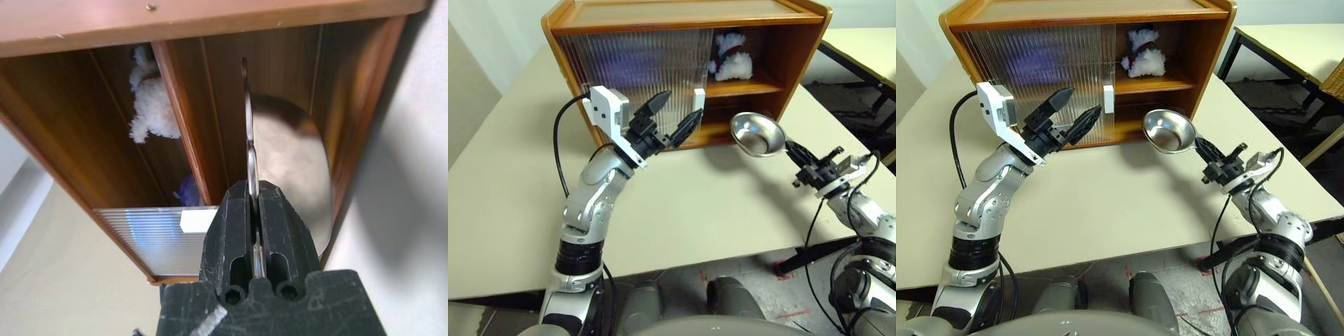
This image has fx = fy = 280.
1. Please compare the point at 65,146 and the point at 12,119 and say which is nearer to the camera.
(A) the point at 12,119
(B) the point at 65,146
(A) the point at 12,119
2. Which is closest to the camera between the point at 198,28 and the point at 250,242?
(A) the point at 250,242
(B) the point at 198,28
(A) the point at 250,242
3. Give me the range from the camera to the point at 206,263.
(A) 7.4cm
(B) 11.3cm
(A) 7.4cm
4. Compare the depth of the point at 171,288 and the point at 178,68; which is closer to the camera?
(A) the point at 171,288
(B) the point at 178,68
(A) the point at 171,288
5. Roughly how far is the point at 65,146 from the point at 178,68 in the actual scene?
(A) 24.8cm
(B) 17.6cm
(A) 24.8cm
